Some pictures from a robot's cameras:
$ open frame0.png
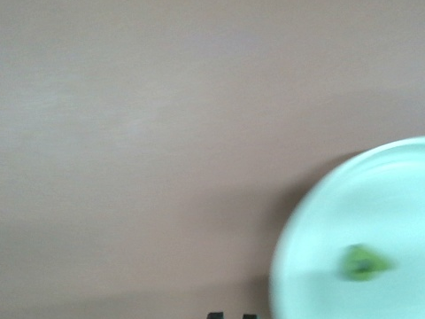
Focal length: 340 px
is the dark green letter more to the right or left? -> Right
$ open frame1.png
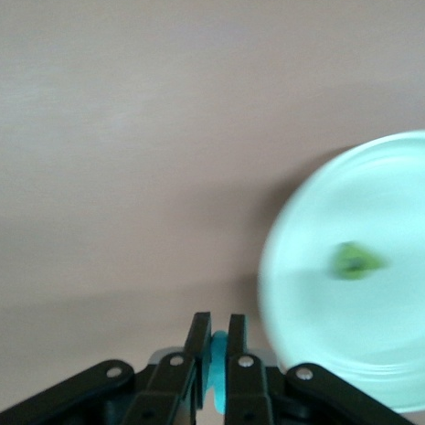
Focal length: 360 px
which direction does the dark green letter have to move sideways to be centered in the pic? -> Left
